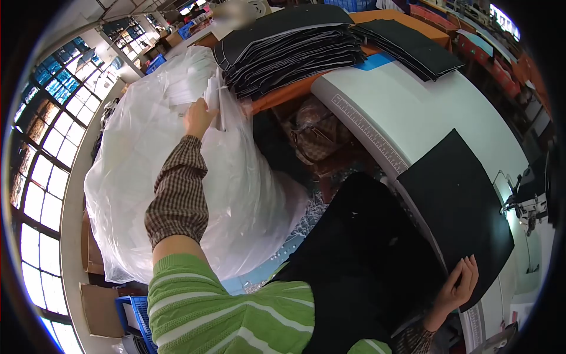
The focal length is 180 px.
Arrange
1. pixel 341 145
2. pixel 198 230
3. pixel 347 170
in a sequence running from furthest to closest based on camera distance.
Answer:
pixel 347 170
pixel 341 145
pixel 198 230

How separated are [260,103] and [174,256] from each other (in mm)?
412

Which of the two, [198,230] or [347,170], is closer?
[198,230]

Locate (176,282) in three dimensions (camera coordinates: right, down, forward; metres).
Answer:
(-0.120, 0.111, 0.153)

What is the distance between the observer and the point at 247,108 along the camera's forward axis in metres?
0.449

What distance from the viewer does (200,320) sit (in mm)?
119

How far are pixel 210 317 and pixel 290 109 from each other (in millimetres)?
670

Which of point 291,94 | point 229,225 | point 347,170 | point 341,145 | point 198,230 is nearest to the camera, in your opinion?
point 198,230

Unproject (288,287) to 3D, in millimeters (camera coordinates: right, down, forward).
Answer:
(8, 167, 255)

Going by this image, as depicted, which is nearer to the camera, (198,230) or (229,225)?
(198,230)

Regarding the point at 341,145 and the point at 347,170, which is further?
the point at 347,170

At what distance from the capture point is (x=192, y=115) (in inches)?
14.98

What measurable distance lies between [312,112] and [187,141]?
39.9 cm

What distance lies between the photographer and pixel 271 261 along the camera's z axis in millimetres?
1045

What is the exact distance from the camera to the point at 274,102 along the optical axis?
0.455m

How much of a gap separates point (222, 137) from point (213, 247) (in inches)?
10.78

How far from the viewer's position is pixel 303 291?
23.7cm

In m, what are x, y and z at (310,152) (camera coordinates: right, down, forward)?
(0.097, -0.115, 0.664)

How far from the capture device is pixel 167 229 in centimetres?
23.7

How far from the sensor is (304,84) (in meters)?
0.445

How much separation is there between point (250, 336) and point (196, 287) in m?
0.078

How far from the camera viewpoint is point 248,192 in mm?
443

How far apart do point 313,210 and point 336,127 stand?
2.002 ft
